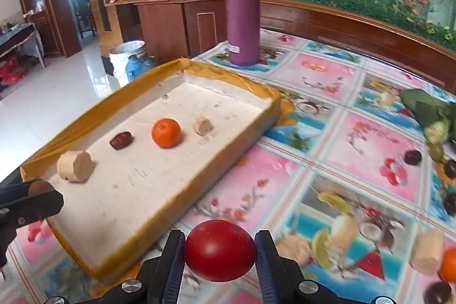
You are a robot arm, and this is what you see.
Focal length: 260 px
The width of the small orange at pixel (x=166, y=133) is 36 millimeters.
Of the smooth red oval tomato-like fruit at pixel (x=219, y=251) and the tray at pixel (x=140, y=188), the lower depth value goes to the smooth red oval tomato-like fruit.
